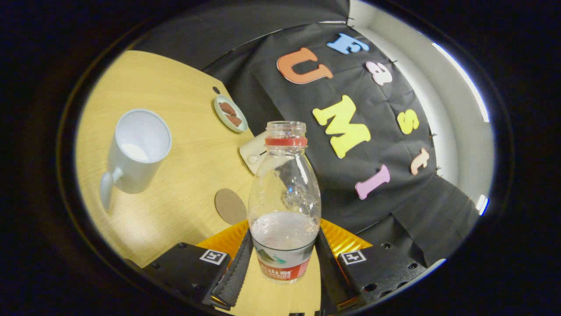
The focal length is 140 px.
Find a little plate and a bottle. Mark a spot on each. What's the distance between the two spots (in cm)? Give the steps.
Little plate: pixel (232, 126), depth ≈ 48.1 cm
Bottle: pixel (285, 201), depth ≈ 9.5 cm
Offset across the image ≈ 26.2 cm
Depth offset = 48.1 - 9.5 = 38.6 cm
Distance = sqrt(offset across the image^2 + depth offset^2) = sqrt(26.2^2 + 38.6^2) = 46.7 cm
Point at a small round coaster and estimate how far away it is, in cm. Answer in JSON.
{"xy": [229, 203], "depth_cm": 27.5}
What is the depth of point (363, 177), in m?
0.831
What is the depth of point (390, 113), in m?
0.747
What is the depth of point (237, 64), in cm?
65.2
